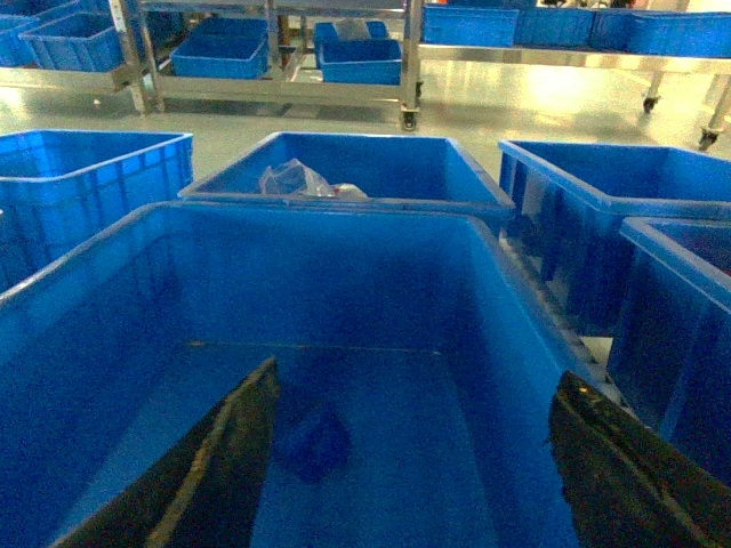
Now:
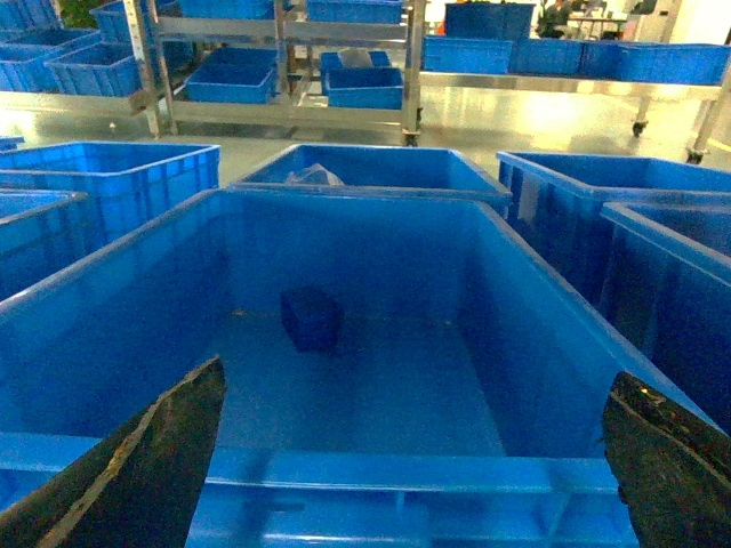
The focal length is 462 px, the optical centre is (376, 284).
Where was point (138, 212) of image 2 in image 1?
[88, 221]
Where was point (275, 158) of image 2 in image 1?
[251, 150]
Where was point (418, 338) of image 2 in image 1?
[400, 376]
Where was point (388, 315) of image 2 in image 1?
[368, 346]
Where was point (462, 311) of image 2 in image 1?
[451, 344]
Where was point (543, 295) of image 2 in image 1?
[548, 381]
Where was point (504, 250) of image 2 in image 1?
[500, 295]
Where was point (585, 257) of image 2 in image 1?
[596, 278]
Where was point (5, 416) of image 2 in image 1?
out of view
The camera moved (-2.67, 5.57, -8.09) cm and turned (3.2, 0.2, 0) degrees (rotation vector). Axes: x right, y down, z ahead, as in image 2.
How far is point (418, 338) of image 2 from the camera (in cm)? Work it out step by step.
Match in image 1: (400, 376)
Lens distortion: small
Without the rotation = (400, 376) rotated by (-3.2, -0.2, 0) degrees = (399, 403)
Shift in y = 403 - 338 = 65 px
Pixels from centre = 403 - 284 = 119 px
Depth = (focal length * move down - pixels from centre * move ahead) / shift = (462 * 5.57 - 119 * (-8.09)) / 65 = (2573.34 - (-962.71)) / 65 = 3536.05 / 65 = 54.4 cm
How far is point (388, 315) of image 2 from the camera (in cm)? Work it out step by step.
Match in image 1: (368, 346)
Lens distortion: small
Without the rotation = (368, 346) rotated by (-3.2, -0.2, 0) degrees = (366, 372)
Shift in y = 372 - 315 = 57 px
Pixels from centre = 372 - 284 = 88 px
Depth = (focal length * move down - pixels from centre * move ahead) / shift = (462 * 5.57 - 88 * (-8.09)) / 57 = (2573.34 - (-711.92)) / 57 = 3285.26 / 57 = 57.6 cm
